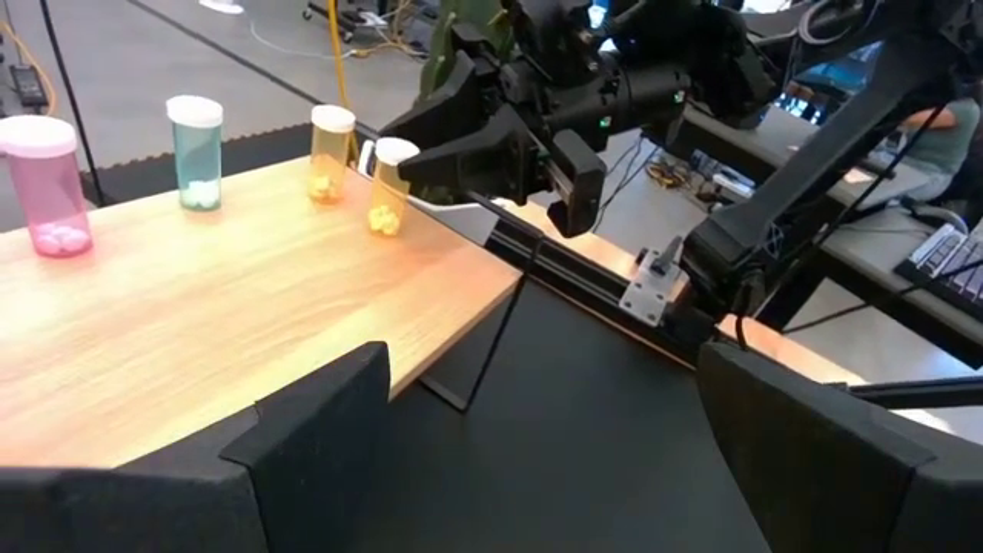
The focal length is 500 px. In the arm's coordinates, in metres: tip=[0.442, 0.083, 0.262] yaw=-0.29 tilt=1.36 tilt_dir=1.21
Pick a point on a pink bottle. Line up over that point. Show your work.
Pink bottle: pixel (36, 137)
Going straight down, the gripper lands: below the picture
Error right in the picture ≈ -0.205 m
Error up in the picture ≈ 0.132 m
Picture right, in the arm's axes = (cos(yaw), sin(yaw)) = (cos(-0.29), sin(-0.29)) = (0.958, -0.286)
Picture up, in the arm's axes = (-sin(yaw), cos(yaw)) = (0.286, 0.958)
Move = error right · picture right + error up · picture up = -0.205 · (0.958, -0.286) + 0.132 · (0.286, 0.958) = (-0.159, 0.185) m
New position = tip + move = (0.442, 0.083) + (-0.159, 0.185) = (0.283, 0.268) m
Distance to move = √((-0.159)² + 0.185²) = 0.244 m
Lined up before moving (within 0.02 m)? 0.244 ≥ 0.02, so no
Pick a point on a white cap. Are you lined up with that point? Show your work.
White cap: pixel (192, 109)
Going straight down, the gripper lands: below the picture
Error right in the picture ≈ -0.173 m
Error up in the picture ≈ 0.197 m
Picture right, in the arm's axes = (cos(yaw), sin(yaw)) = (cos(-0.29), sin(-0.29)) = (0.958, -0.286)
Picture up, in the arm's axes = (-sin(yaw), cos(yaw)) = (0.286, 0.958)
Move = error right · picture right + error up · picture up = -0.173 · (0.958, -0.286) + 0.197 · (0.286, 0.958) = (-0.109, 0.238) m
New position = tip + move = (0.442, 0.083) + (-0.109, 0.238) = (0.333, 0.321) m
Distance to move = √((-0.109)² + 0.238²) = 0.262 m
Lined up (within 0.02 m)? 0.262 ≥ 0.02, so no
